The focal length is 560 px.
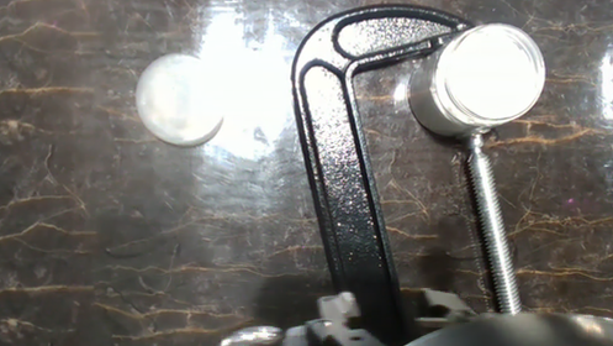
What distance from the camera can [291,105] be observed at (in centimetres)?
42.4

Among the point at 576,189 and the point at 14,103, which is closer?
the point at 14,103

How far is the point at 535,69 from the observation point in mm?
359

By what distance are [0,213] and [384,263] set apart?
0.29 meters

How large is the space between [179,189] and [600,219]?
1.063 ft

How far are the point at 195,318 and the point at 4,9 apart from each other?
27.0cm

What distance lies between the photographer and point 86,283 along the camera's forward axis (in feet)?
1.36

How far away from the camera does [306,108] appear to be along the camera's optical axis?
410 millimetres

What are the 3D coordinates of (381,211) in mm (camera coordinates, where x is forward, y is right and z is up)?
(411, 55, -29)

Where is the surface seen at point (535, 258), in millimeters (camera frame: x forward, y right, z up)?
(436, 176, -66)

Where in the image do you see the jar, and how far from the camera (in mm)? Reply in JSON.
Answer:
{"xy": [477, 78], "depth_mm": 357}

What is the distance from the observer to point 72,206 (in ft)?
1.36

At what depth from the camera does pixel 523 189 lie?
1.428ft

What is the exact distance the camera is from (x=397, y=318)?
0.42 metres

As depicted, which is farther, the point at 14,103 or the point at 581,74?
the point at 581,74

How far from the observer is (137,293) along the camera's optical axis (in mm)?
416

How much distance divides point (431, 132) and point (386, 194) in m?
0.06

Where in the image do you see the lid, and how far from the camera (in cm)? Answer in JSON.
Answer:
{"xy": [179, 99], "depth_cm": 40.1}

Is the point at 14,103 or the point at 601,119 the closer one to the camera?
the point at 14,103
